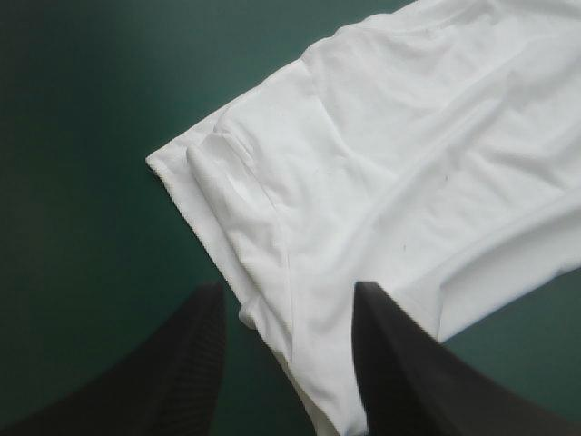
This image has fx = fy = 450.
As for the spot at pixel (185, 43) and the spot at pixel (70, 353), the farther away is the spot at pixel (185, 43).
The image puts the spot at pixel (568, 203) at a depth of 39.1 centimetres.
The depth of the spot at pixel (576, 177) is 40.3 centimetres.
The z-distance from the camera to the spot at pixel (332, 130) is 42.9 centimetres.
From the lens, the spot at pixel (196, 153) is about 40.9 centimetres away.
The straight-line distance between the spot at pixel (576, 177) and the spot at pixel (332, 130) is 22.0 centimetres.
